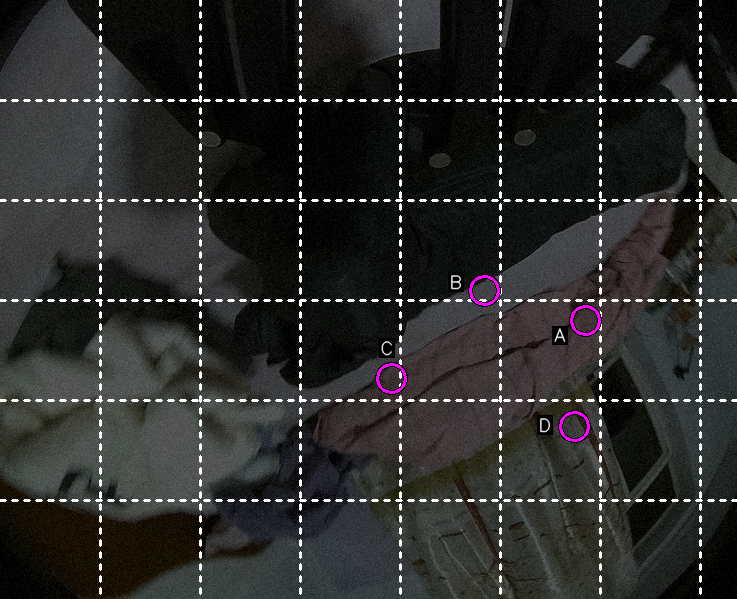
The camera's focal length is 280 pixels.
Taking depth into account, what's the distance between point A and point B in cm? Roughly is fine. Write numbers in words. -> forty-nine centimetres
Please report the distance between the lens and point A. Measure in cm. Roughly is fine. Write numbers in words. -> sixty-five centimetres
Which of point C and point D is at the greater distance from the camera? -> point D
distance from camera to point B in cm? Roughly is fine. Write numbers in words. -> forty-five centimetres
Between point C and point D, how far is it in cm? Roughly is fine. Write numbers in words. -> one hundred six centimetres
